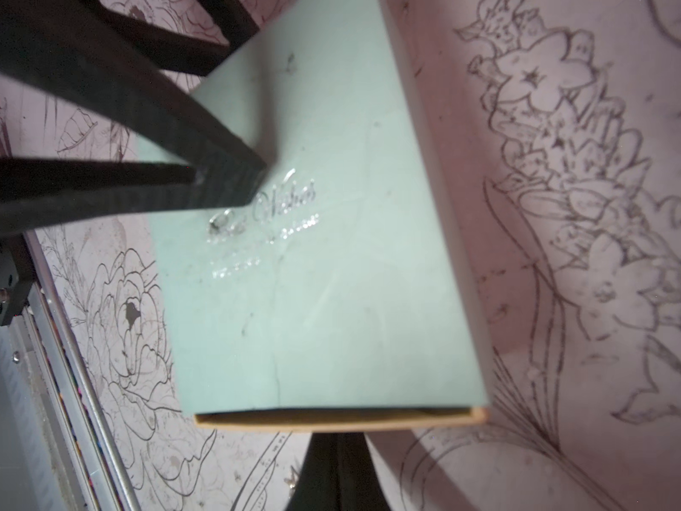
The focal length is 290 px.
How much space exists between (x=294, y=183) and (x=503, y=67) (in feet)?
0.21

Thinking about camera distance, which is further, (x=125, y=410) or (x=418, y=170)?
(x=125, y=410)

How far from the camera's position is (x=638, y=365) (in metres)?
0.07

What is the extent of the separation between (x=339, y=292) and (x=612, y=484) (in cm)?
8.1

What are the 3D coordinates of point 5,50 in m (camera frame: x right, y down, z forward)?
(-0.049, -0.028, 0.040)

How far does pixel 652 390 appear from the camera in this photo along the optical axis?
69mm

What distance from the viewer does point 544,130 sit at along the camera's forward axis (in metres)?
0.08

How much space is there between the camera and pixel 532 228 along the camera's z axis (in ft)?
0.26

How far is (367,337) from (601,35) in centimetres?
8.9

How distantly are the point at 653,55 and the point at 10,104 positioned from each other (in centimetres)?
41.5

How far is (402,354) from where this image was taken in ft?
0.21

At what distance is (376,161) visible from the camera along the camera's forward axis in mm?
65

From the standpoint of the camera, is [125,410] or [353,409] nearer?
[353,409]

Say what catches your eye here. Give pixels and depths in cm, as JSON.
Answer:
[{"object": "table", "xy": [597, 376], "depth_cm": 7.4}, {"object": "jewelry box", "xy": [323, 288], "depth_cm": 7.2}]

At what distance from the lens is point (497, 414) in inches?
3.31

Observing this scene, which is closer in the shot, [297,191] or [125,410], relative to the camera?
[297,191]

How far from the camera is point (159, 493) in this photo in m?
0.16

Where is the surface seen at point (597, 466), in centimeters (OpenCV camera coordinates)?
(6.5, 5.0, 7.5)
